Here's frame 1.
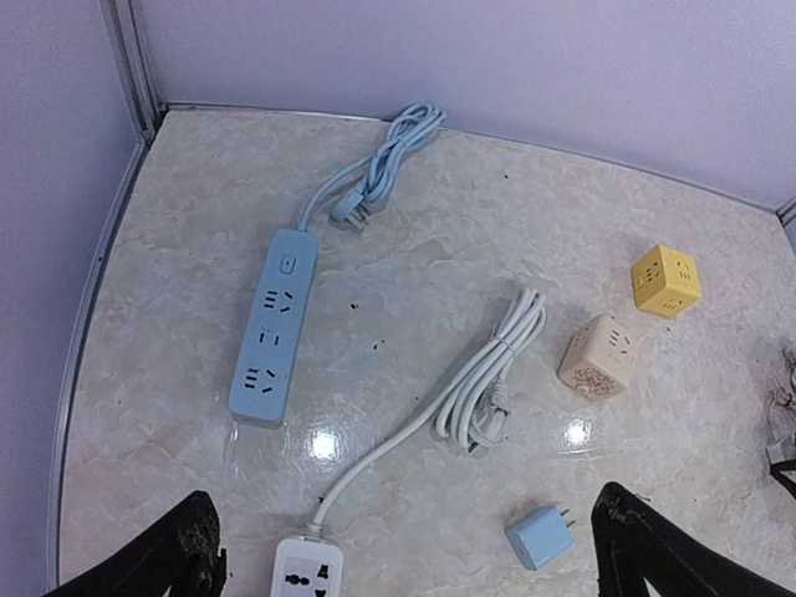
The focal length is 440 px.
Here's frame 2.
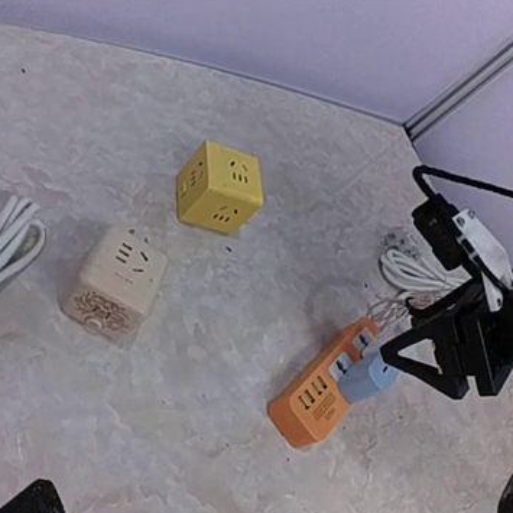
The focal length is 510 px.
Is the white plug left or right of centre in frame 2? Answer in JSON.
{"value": "left"}
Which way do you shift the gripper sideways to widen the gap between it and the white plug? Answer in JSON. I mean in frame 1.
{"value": "left"}
